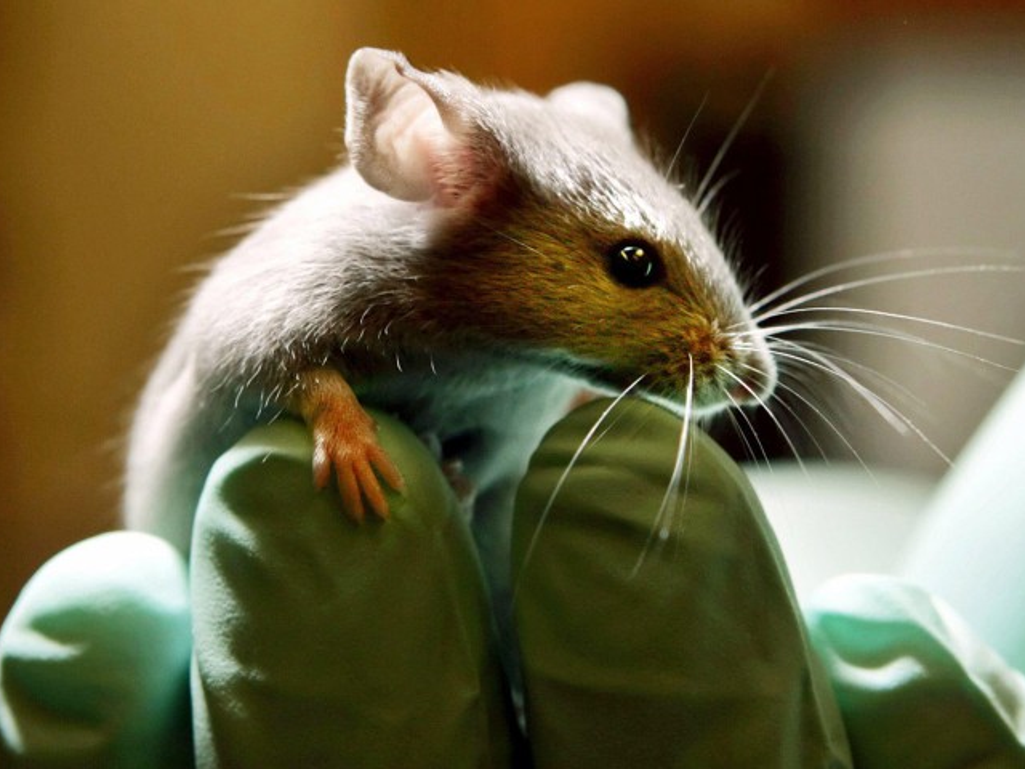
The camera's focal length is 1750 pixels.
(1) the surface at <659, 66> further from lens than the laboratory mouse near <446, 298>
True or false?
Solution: true
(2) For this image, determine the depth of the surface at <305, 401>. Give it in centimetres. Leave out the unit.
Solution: 10.9
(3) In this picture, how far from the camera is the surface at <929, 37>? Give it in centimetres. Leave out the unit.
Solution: 16.5
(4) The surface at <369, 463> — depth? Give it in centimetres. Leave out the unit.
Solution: 10.4
